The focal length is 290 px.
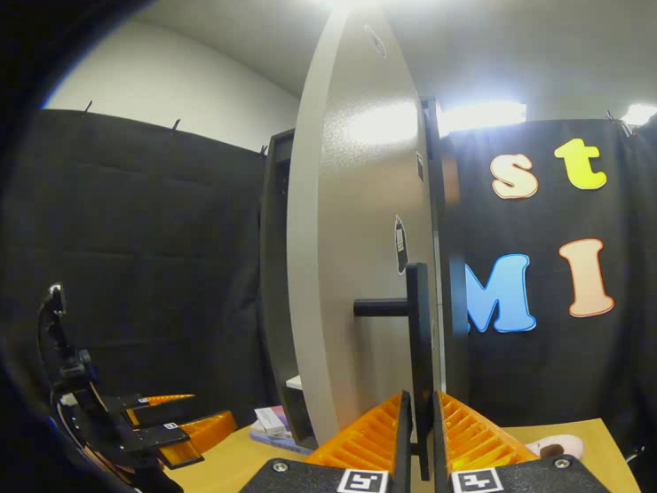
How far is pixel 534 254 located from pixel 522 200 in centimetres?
23.7

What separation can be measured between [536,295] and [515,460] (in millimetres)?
906

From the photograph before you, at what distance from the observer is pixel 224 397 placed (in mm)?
990

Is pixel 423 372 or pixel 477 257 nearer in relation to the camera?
pixel 423 372

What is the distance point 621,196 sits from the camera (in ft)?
1.89

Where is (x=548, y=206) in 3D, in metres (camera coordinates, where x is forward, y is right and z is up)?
(0.762, 0.744, 0.179)

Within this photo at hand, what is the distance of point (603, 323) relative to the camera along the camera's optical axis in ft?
1.77

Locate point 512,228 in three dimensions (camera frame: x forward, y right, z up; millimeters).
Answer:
(823, 621, 80)

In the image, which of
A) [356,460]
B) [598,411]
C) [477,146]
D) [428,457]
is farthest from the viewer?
[477,146]

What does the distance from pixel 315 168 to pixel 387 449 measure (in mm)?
128

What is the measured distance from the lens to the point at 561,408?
21.70 inches

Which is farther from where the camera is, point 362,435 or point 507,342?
point 507,342

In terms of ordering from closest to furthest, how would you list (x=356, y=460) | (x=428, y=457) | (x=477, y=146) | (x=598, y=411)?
(x=356, y=460), (x=428, y=457), (x=598, y=411), (x=477, y=146)

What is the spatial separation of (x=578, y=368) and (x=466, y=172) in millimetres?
928

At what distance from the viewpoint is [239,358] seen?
1083mm

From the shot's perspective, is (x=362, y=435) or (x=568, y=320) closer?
(x=362, y=435)

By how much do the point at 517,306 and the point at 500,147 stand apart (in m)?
0.73

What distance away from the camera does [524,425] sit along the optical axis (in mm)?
617

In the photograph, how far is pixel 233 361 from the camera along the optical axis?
1.06m

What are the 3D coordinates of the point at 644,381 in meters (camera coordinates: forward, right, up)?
(0.339, 0.891, -0.466)

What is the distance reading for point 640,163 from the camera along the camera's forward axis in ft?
1.61

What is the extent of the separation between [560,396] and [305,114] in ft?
3.50

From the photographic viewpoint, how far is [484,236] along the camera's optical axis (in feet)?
2.88
